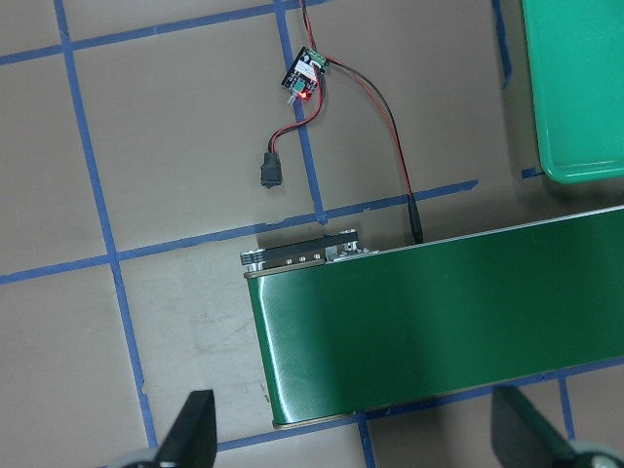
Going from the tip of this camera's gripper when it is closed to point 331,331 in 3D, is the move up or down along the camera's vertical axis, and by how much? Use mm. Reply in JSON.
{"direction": "down", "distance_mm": 37}

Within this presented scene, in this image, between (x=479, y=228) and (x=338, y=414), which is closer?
(x=338, y=414)

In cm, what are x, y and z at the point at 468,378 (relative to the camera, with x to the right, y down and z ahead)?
(15.3, 14.2, 45.0)

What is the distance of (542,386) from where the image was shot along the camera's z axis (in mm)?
529

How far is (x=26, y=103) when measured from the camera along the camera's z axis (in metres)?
0.501

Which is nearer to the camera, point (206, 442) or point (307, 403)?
point (206, 442)

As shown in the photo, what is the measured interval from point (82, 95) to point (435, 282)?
432mm

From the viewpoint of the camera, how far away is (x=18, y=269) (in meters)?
0.507

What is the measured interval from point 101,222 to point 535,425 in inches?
19.45

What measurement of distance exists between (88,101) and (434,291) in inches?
16.78

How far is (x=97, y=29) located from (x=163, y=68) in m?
0.085

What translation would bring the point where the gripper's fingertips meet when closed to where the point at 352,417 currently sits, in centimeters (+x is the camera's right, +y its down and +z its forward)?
(3.1, 15.4, 36.4)

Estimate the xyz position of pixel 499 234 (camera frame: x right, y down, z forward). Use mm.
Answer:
(183, -1, 448)

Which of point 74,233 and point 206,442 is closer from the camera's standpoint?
point 206,442

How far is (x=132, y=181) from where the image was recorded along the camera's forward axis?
507 mm

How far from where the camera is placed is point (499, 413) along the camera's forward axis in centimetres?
13.8

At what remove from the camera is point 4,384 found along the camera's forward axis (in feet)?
1.677

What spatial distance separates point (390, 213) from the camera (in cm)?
51.7

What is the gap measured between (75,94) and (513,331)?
53.1cm

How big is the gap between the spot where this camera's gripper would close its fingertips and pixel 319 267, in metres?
0.282

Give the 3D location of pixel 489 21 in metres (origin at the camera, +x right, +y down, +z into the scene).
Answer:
(0.199, -0.243, 0.513)

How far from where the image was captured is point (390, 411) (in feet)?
1.722

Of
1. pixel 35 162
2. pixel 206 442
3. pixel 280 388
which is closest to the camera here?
pixel 206 442

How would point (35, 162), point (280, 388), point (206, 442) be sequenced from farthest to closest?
point (35, 162)
point (280, 388)
point (206, 442)

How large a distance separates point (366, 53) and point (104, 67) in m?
0.292

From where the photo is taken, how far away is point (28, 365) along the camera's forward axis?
0.511 metres

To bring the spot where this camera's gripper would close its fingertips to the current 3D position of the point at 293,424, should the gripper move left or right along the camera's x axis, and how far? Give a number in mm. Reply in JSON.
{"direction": "left", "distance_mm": 33}
